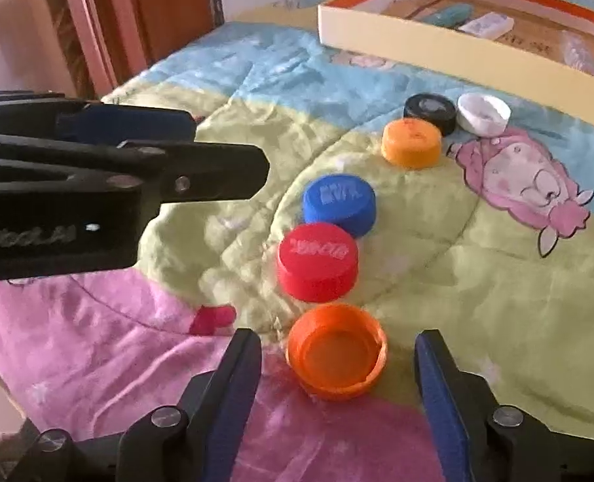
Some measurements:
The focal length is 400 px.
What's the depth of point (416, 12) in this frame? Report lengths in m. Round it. 0.33 meters
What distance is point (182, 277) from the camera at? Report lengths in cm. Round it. 16 centimeters
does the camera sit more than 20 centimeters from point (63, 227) no
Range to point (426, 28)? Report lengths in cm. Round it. 23 centimeters
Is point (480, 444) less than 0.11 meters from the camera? yes
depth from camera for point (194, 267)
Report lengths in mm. 160 millimeters
